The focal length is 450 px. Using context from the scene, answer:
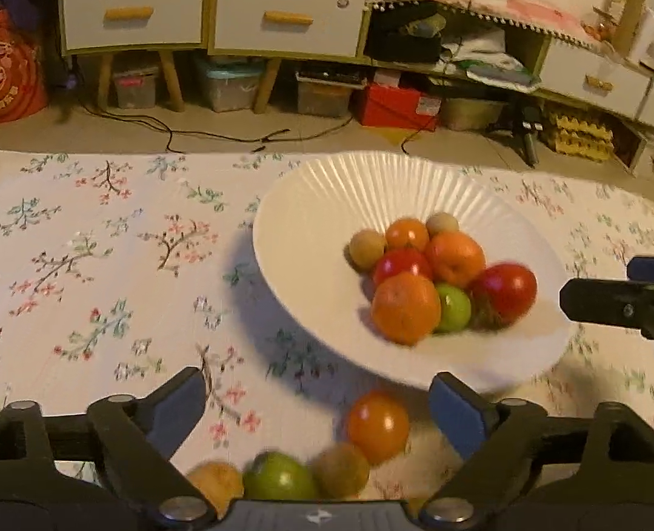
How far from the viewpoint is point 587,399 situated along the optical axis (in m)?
0.250

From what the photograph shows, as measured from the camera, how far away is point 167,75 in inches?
41.64

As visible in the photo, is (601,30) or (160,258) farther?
(601,30)

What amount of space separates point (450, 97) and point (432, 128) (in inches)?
4.21

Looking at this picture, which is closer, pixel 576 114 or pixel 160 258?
pixel 160 258

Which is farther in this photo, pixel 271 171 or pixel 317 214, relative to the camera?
pixel 271 171

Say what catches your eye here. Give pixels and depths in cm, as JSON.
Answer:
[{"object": "white ribbed plate", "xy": [332, 199], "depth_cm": 31.2}, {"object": "orange fruit", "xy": [379, 426], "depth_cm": 20.2}, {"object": "floral tablecloth", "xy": [59, 284], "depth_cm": 25.4}, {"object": "green fruit", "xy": [454, 308], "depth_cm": 24.8}]

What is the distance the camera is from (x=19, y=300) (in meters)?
0.239

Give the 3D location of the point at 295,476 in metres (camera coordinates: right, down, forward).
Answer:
(-0.013, 0.091, 0.180)

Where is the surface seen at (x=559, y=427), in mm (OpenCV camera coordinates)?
(50, 34, 83)

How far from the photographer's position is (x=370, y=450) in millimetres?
200

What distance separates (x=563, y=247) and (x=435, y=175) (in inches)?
5.40

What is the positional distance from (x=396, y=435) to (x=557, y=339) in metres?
0.112

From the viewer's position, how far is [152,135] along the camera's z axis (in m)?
1.024

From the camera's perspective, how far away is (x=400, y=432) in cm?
20.5

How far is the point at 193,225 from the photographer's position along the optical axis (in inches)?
12.21

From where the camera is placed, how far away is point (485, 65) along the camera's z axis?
1.077 meters

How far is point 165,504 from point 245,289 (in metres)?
0.219
